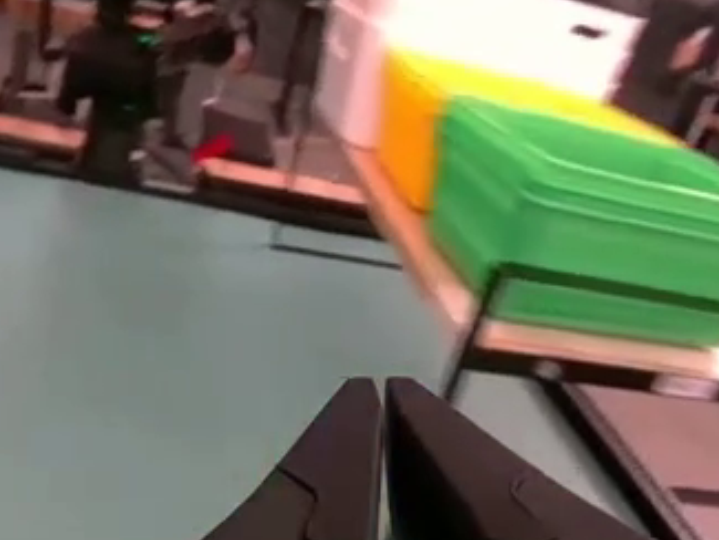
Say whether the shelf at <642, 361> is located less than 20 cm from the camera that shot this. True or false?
False.

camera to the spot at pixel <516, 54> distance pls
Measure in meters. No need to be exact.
The estimated depth of the spot at pixel <516, 54> from the camera is 0.52 m.

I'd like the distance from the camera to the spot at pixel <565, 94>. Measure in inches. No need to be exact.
The estimated depth of the spot at pixel <565, 94> from the camera is 21 in.

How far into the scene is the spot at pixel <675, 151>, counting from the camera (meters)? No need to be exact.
Measured from the camera, the spot at pixel <675, 151> is 0.40 m away.

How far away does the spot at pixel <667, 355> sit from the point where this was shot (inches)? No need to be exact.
In this image, the depth of the spot at pixel <667, 355> is roughly 13 in.

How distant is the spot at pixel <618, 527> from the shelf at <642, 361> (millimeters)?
The straight-line distance between the shelf at <642, 361> and the spot at pixel <618, 527> is 258 mm.

